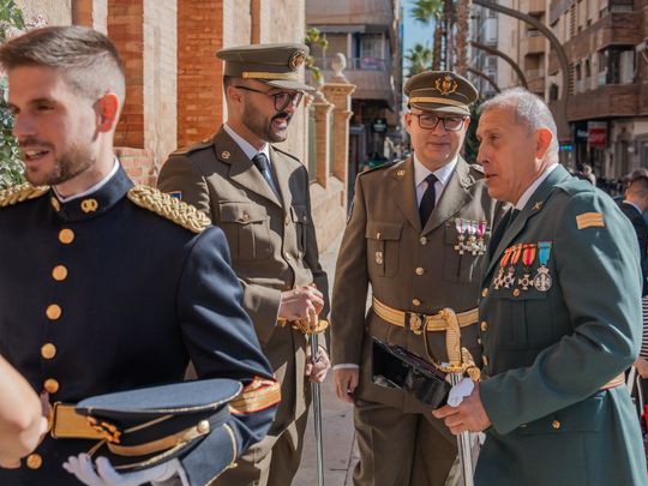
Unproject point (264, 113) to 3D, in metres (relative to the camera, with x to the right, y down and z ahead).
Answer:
(-0.26, -0.57, 3.97)

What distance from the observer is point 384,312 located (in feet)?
14.1

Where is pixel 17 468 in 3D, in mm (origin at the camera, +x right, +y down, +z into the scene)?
(-714, 525, 2105)

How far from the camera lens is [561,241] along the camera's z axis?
2.93 m

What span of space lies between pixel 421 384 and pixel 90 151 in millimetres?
1363

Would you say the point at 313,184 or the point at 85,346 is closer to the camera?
the point at 85,346

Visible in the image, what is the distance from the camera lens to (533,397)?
9.29 feet

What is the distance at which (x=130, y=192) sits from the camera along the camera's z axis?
221 cm

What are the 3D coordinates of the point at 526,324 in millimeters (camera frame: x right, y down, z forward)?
(671, 271, 3025)

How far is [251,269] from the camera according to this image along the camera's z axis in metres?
3.86

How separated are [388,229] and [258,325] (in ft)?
3.13

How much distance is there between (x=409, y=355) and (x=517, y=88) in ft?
3.76

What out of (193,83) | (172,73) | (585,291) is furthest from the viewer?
(193,83)

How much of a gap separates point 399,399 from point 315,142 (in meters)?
14.8

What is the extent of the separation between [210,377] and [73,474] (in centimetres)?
38

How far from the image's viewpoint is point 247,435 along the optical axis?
2098 millimetres

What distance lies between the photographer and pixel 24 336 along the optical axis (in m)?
2.14

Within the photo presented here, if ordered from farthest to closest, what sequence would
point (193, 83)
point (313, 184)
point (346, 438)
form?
point (313, 184) > point (193, 83) > point (346, 438)

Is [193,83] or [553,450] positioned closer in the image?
[553,450]

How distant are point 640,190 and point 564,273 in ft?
21.5

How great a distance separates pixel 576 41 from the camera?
5220cm

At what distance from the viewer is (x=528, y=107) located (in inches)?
124

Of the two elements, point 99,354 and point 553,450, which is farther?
point 553,450
